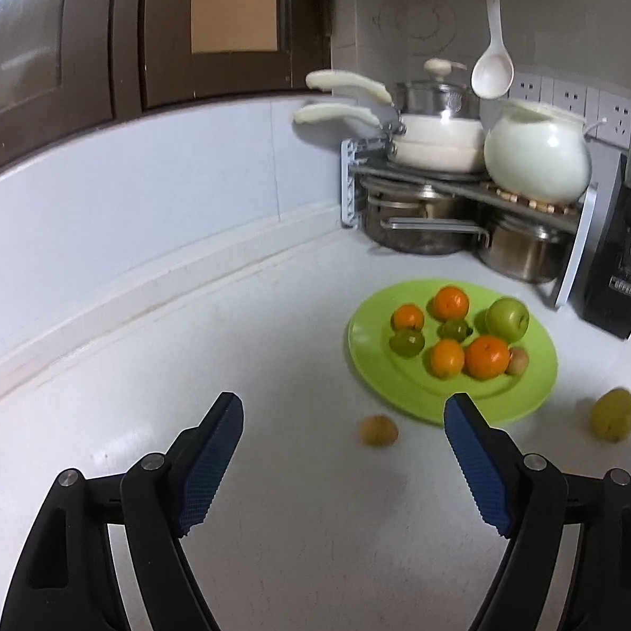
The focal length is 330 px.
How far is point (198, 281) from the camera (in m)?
0.43
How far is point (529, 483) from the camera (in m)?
0.06
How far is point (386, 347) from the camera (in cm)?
32.3
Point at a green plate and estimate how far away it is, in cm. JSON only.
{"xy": [404, 381], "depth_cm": 28.0}
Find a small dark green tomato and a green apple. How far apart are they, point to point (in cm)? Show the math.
Small dark green tomato: at (407, 343), depth ≈ 30.5 cm
Green apple: at (507, 318), depth ≈ 30.0 cm
Offset across the image ≈ 10.8 cm
Depth offset = 30.5 − 30.0 = 0.5 cm
Straight-line distance = √(offset across the image² + depth offset²) = √(10.8² + 0.5²) = 10.8 cm
